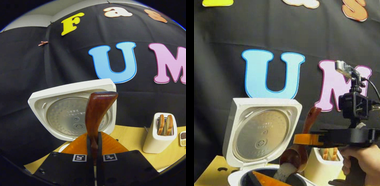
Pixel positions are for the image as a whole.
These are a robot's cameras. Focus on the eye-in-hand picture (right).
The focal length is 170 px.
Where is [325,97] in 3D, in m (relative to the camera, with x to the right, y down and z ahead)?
(0.217, 0.027, 0.920)

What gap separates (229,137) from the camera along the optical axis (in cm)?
41.1

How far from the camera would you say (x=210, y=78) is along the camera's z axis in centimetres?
78.9

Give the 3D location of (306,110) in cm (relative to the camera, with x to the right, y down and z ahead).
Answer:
(10.5, 9.8, 90.4)

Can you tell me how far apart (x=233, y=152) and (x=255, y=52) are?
58.2cm

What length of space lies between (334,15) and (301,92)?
1.848 feet

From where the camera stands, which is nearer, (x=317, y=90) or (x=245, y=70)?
(x=245, y=70)

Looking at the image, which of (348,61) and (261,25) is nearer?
(261,25)

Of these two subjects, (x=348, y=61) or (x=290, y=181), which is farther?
(x=348, y=61)

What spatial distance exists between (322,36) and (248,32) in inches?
16.23

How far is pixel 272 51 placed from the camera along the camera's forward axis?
0.859 meters

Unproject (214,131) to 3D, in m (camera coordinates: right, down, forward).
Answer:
(-0.360, 0.226, 0.801)

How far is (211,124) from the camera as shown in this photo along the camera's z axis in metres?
0.797

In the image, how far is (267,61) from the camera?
854mm

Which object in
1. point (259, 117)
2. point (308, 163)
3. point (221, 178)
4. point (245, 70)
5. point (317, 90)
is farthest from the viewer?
point (317, 90)

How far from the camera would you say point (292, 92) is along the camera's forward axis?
883mm

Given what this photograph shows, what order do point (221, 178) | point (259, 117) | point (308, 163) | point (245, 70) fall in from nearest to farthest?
point (259, 117)
point (221, 178)
point (308, 163)
point (245, 70)

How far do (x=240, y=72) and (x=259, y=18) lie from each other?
0.355 meters

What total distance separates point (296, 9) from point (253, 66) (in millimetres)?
462

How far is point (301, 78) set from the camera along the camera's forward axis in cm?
89.2

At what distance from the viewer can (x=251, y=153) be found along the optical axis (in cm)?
48.6

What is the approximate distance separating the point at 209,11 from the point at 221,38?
20.7 cm

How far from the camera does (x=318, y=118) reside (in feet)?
3.005
